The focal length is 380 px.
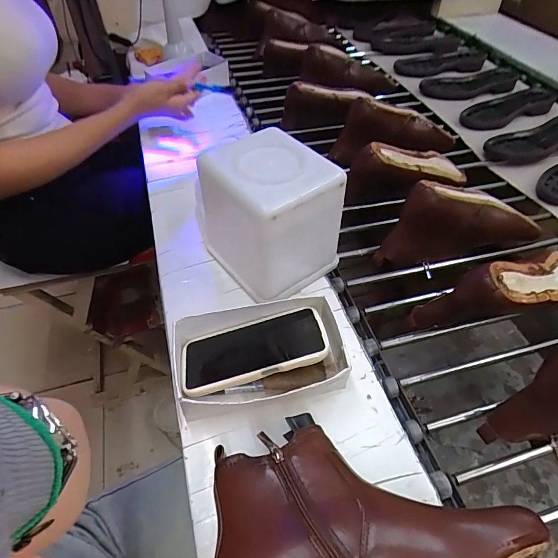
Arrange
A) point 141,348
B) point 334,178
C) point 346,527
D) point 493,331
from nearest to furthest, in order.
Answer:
point 346,527 → point 334,178 → point 493,331 → point 141,348

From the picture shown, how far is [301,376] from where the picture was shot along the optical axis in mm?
425

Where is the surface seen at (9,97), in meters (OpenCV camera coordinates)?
(-0.411, -0.277, 0.584)

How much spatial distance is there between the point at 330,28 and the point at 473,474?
1764 mm

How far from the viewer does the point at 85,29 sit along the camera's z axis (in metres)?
1.148

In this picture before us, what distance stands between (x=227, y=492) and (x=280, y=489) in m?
0.048

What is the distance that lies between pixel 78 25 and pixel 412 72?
1.030 metres

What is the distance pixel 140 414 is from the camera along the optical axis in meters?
1.266

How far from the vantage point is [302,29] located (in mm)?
1310

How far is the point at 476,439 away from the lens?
60.7 centimetres

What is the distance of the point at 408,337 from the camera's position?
543 mm

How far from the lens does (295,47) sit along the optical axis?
3.781 feet

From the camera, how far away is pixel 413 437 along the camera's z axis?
1.459 ft

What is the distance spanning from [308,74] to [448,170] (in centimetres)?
53.5

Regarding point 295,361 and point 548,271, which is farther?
point 548,271

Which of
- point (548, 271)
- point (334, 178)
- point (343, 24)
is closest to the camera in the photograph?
point (334, 178)

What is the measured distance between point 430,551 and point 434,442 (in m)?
0.340

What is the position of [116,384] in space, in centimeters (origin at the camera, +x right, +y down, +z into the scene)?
(-54.8, 35.3, 129.0)

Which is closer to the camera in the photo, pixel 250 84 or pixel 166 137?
pixel 166 137

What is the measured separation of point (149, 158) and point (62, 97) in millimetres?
256

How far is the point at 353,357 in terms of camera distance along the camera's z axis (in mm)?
474

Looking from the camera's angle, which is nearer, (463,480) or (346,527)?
(346,527)

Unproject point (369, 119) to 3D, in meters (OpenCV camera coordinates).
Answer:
(0.185, -0.325, 0.779)
